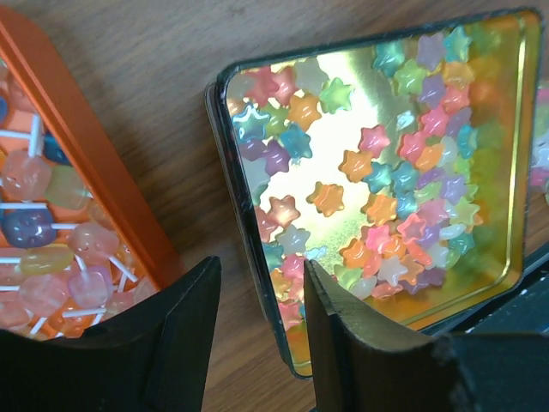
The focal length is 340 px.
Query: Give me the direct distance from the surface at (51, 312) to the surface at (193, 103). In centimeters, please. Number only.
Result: 13.7
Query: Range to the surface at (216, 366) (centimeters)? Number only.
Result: 23.5
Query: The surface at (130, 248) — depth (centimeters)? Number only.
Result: 13.6
